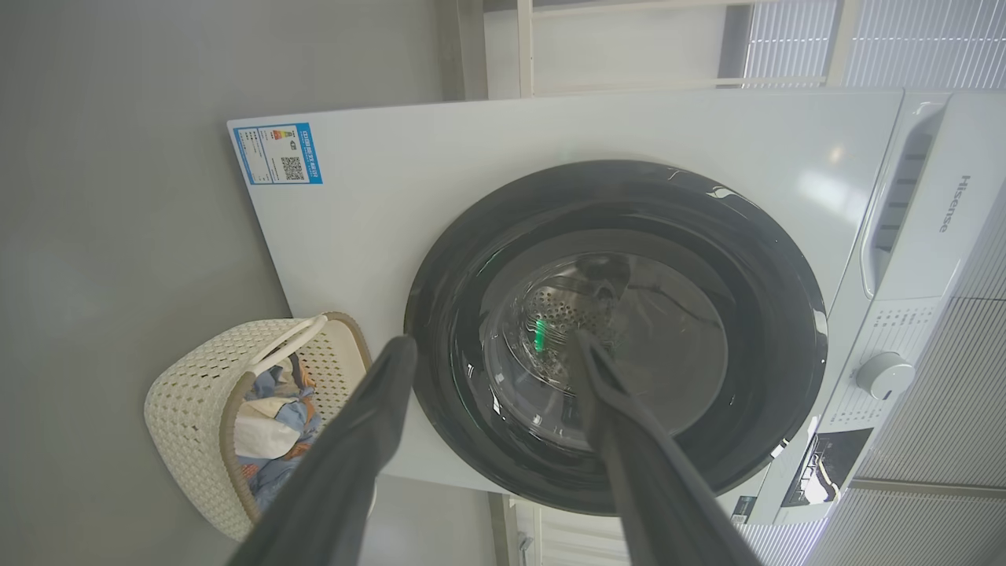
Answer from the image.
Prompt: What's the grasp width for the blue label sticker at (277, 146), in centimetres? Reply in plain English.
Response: For the blue label sticker at (277, 146), the width is 6.5 cm.

